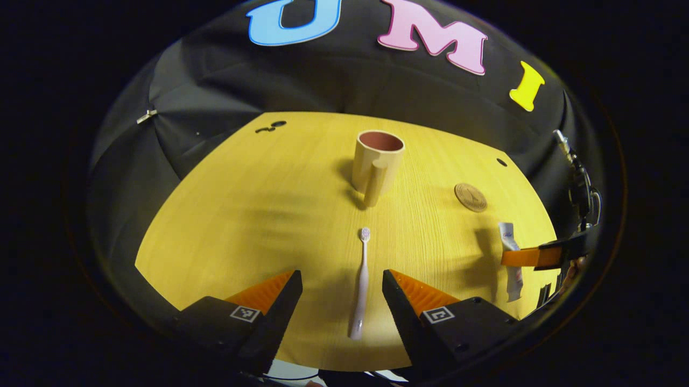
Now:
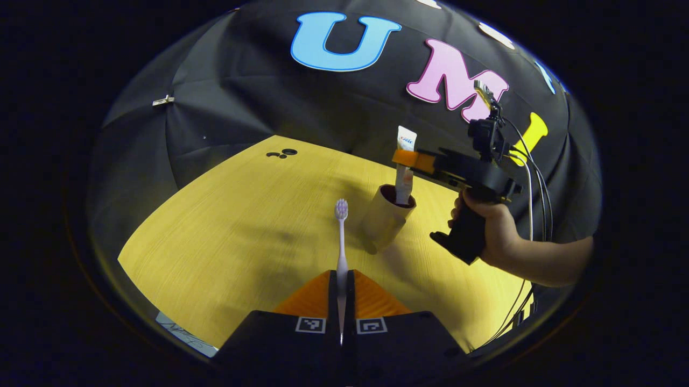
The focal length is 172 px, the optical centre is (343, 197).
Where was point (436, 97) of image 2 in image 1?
[413, 44]
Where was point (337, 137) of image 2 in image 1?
[324, 101]
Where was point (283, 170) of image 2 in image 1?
[274, 142]
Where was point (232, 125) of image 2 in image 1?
[220, 115]
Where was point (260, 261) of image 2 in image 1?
[250, 230]
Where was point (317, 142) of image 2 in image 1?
[305, 109]
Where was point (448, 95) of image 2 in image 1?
[425, 42]
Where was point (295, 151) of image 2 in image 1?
[284, 122]
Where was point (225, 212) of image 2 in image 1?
[220, 192]
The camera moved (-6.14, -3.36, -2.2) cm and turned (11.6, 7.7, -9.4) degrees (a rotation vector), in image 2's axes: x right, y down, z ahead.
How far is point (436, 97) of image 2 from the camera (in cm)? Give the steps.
Same point in image 1: (413, 44)
Lens distortion: too large to triangulate
Depth ≈ 39.0 cm
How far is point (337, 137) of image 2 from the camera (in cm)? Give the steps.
Same point in image 1: (324, 101)
Lens distortion: too large to triangulate
Depth ≈ 58.0 cm
